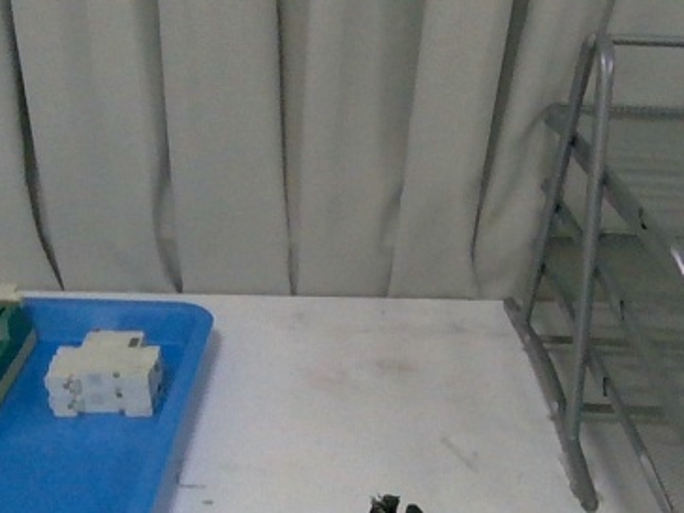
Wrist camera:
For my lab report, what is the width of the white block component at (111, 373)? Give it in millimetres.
81
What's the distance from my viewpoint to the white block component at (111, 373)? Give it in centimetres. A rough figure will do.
54
